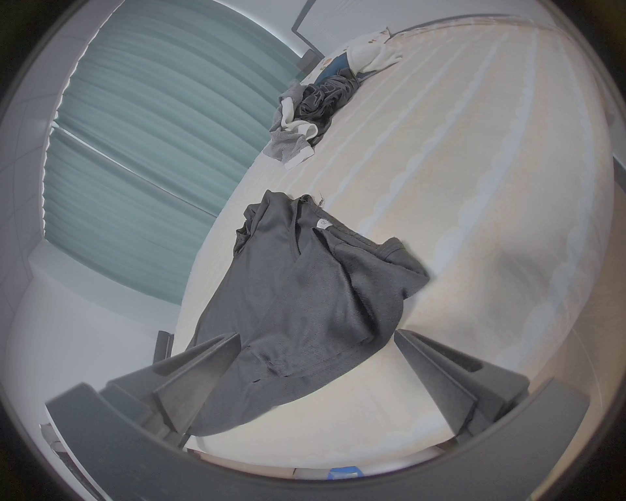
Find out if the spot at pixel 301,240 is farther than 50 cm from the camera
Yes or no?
no
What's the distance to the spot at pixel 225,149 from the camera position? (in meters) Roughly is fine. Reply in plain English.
The range from the camera to the spot at pixel 225,149 is 1.27 m.
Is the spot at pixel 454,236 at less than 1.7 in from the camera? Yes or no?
no
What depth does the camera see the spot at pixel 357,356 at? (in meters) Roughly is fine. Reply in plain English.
From the viewpoint of this photo, the spot at pixel 357,356 is 0.10 m away.
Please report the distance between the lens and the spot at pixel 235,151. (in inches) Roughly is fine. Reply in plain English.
The spot at pixel 235,151 is at a depth of 51 in.
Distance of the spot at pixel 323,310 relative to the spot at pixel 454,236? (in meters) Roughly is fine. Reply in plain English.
Taking depth into account, the spot at pixel 454,236 and the spot at pixel 323,310 are 0.12 m apart.
